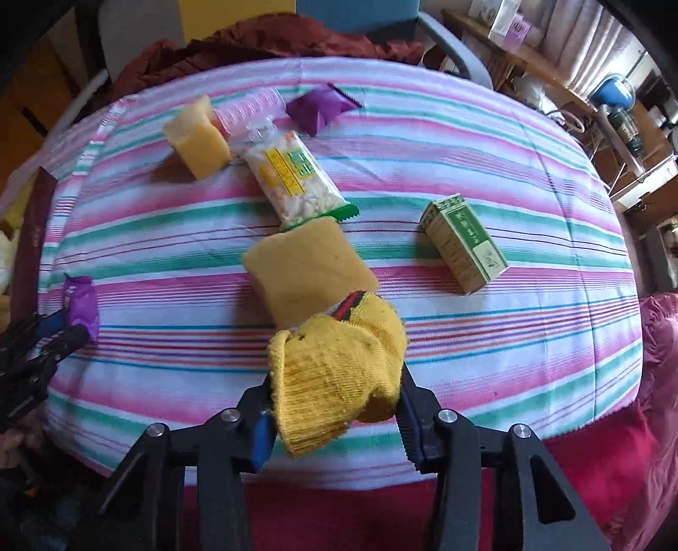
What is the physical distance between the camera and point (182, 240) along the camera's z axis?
0.186 meters

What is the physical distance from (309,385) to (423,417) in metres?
0.039

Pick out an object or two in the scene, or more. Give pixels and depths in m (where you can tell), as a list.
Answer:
- green carton (464, 243): 0.163 m
- striped cloth (487, 140): 0.237 m
- clear peanut bag (293, 173)
- yellow knitted sock (339, 360): 0.086 m
- yellow sponge block (305, 271): 0.146 m

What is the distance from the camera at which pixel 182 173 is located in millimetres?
203

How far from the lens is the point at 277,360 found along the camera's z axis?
0.278 feet

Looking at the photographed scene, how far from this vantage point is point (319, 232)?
0.154m

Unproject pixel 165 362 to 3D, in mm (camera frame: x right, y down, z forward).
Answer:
(-128, 49, 160)

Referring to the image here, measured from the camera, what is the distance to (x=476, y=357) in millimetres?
174

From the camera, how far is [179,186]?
0.200 meters

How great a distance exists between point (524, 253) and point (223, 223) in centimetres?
27.3

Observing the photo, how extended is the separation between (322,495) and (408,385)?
12.0 centimetres

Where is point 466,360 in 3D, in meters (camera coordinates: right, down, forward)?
(0.096, 0.047, 0.173)

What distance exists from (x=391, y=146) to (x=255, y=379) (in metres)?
0.236

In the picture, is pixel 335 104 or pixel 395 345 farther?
pixel 335 104

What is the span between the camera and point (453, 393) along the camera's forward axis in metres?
0.166

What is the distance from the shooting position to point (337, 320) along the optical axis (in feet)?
0.334

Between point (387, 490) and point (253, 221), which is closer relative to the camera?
point (387, 490)

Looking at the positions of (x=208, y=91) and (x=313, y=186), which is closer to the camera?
(x=313, y=186)
